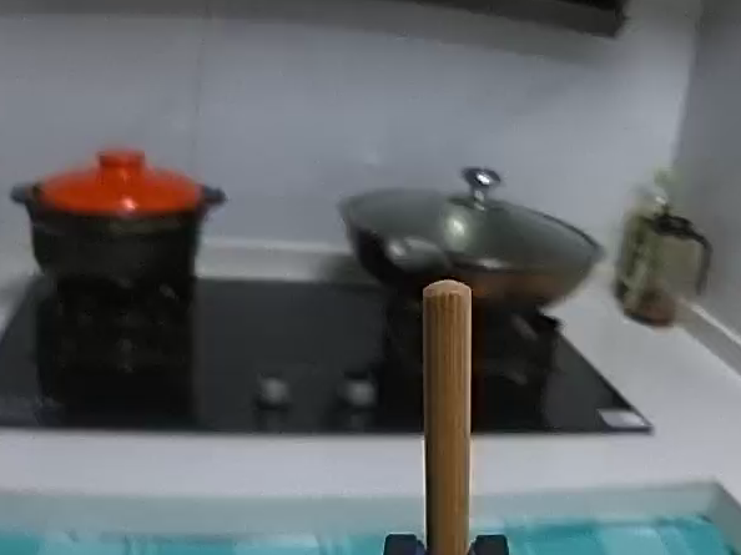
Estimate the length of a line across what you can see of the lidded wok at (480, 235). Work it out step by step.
Real size: about 31.6 cm
Opposite edges: (339, 207), (599, 260)
Size in the image = sqrt((599 - 339)^2 + (260 - 207)^2) = 265 px
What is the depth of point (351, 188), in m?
1.142
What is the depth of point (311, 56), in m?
1.037
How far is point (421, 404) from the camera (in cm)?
82.6
